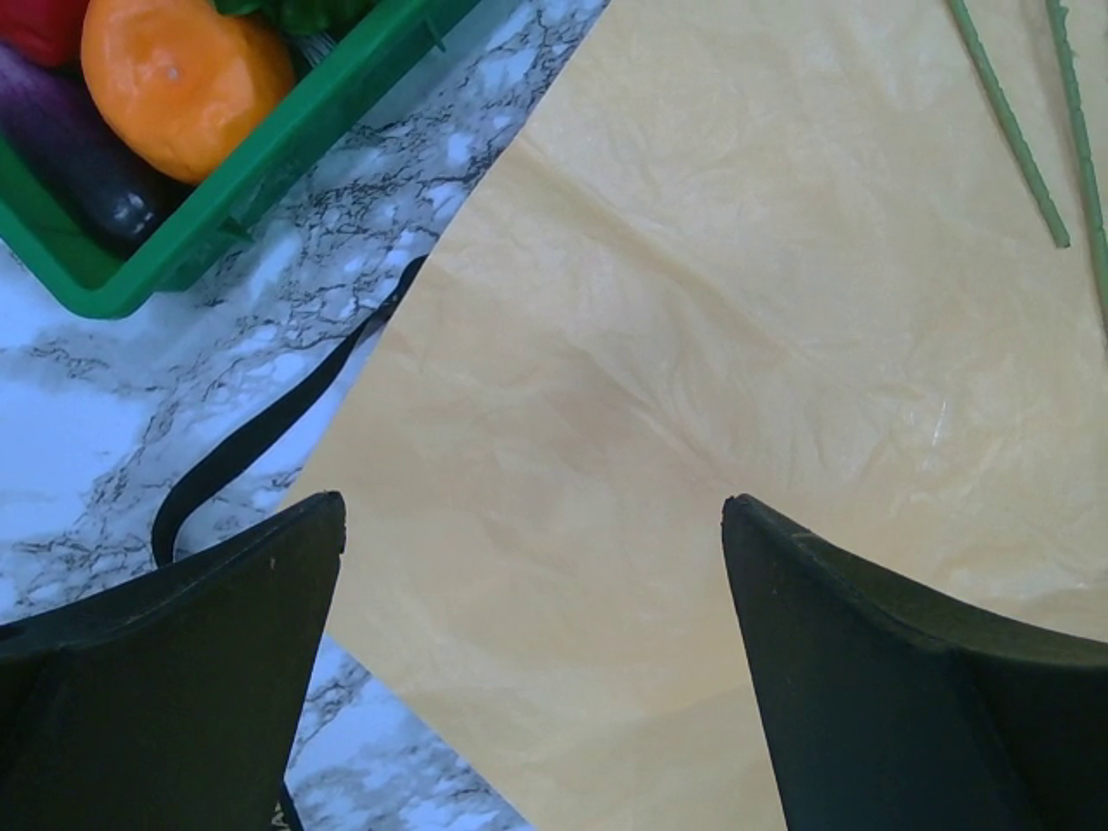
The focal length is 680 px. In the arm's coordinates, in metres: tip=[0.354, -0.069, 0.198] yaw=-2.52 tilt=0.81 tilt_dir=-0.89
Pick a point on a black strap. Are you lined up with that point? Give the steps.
Black strap: at (260, 433)
Going straight down, the gripper lands at: (568, 439)
Gap right in the image ≈ -0.153 m
Gap up in the image ≈ 0.003 m
Image right, in the arm's axes = (cos(yaw), sin(yaw)) = (cos(-2.52), sin(-2.52)) = (-0.813, -0.582)
Image up, in the arm's axes = (-sin(yaw), cos(yaw)) = (0.582, -0.813)
Move = gap right × image right + gap up × image up = -0.153 × (-0.813, -0.582) + 0.003 × (0.582, -0.813) = (0.126, 0.087) m
New position = tip + move = (0.354, -0.069) + (0.126, 0.087) = (0.480, 0.018) m
Distance to move = √(0.126² + 0.087²) = 0.153 m
Lined up (within 0.02 m)? 0.153 ≥ 0.02, so no
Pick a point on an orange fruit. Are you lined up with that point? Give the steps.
Orange fruit: at (182, 78)
Going straight down, the gripper lands at: (568, 439)
Gap right in the image ≈ -0.147 m
Gap up in the image ≈ 0.146 m
Image right, in the arm's axes = (cos(yaw), sin(yaw)) = (cos(-2.52), sin(-2.52)) = (-0.813, -0.582)
Image up, in the arm's axes = (-sin(yaw), cos(yaw)) = (0.582, -0.813)
Move = gap right × image right + gap up × image up = -0.147 × (-0.813, -0.582) + 0.146 × (0.582, -0.813) = (0.204, -0.033) m
New position = tip + move = (0.354, -0.069) + (0.204, -0.033) = (0.558, -0.102) m
Distance to move = √(0.204² + (-0.033)²) = 0.207 m
Lined up (within 0.02 m)? 0.207 ≥ 0.02, so no
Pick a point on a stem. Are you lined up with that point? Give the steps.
Stem: at (966, 30)
Going straight down, the gripper lands at: (568, 439)
Gap right in the image ≈ 0.176 m
Gap up in the image ≈ 0.180 m
Image right, in the arm's axes = (cos(yaw), sin(yaw)) = (cos(-2.52), sin(-2.52)) = (-0.813, -0.582)
Image up, in the arm's axes = (-sin(yaw), cos(yaw)) = (0.582, -0.813)
Move = gap right × image right + gap up × image up = 0.176 × (-0.813, -0.582) + 0.180 × (0.582, -0.813) = (-0.038, -0.249) m
New position = tip + move = (0.354, -0.069) + (-0.038, -0.249) = (0.316, -0.318) m
Distance to move = √((-0.038)² + (-0.249)²) = 0.252 m
Lined up (within 0.02 m)? 0.252 ≥ 0.02, so no
